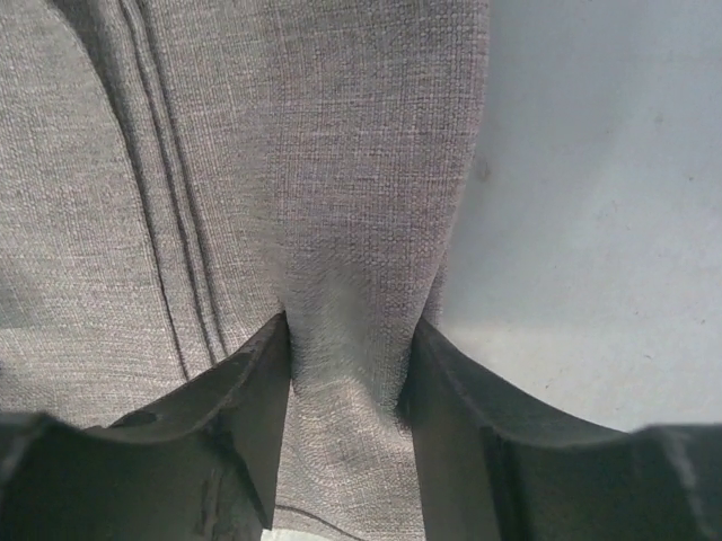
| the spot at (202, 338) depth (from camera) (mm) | 148 |
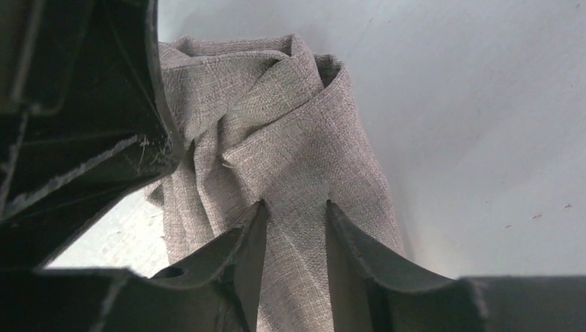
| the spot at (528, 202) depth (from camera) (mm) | 158 |
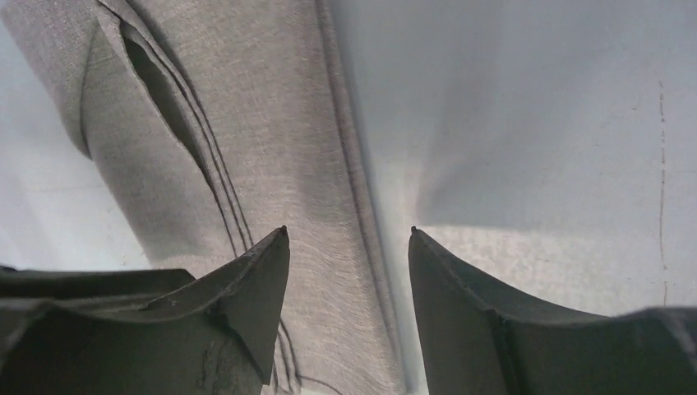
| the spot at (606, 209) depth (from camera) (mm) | 125 |
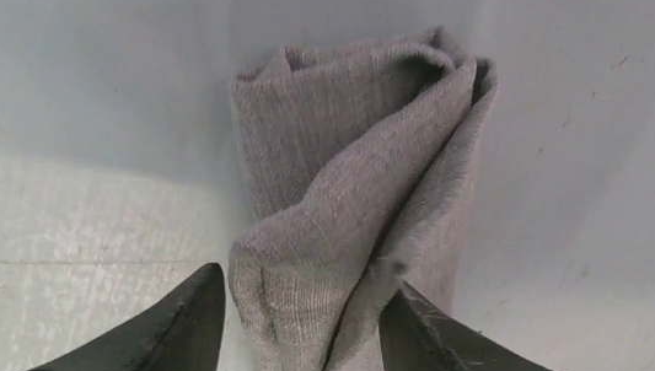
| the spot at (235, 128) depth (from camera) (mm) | 159 |
